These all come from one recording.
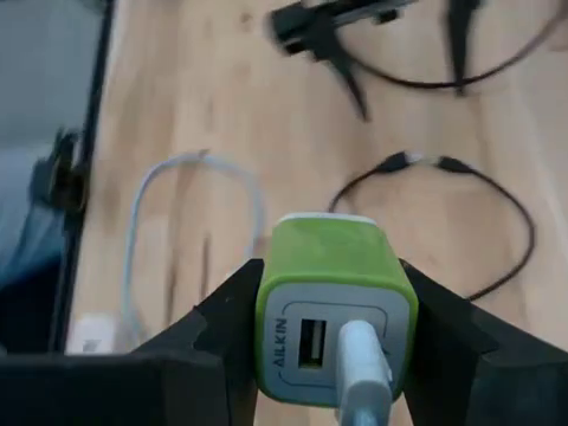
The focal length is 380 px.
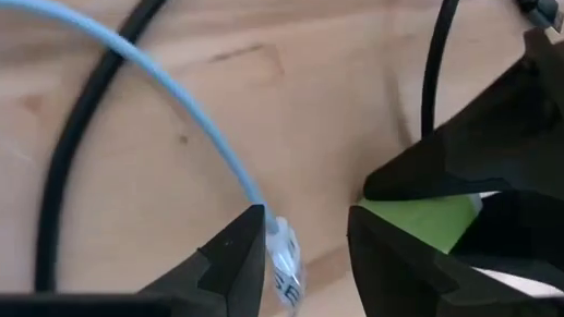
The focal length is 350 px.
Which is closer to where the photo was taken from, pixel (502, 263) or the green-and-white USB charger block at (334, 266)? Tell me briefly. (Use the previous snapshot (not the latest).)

The green-and-white USB charger block at (334, 266), I think.

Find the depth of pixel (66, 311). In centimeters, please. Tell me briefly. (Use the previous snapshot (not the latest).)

Its depth is about 37.6 centimetres.

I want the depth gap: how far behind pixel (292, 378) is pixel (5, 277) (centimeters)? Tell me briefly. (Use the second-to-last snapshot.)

34.4 centimetres behind.

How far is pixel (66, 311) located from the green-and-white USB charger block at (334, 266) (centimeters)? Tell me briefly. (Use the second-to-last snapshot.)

I get 38.7 centimetres.

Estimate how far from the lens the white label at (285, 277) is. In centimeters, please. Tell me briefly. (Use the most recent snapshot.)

The depth is 13.3 centimetres.

